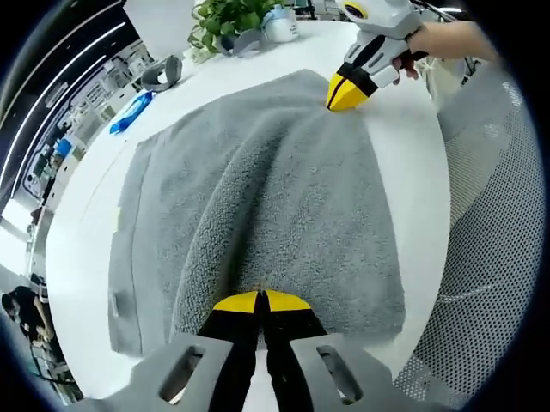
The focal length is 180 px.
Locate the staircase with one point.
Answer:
This image doesn't seem to have a staircase in it.
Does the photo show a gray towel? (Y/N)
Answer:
Y
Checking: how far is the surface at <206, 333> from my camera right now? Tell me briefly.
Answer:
2.4 inches.
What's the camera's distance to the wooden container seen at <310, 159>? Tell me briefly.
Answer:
I can't answer that: there isn't a wooden container in the photo.
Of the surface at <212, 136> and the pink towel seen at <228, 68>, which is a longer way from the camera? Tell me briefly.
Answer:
This image doesn't seem to have a pink towel in it.
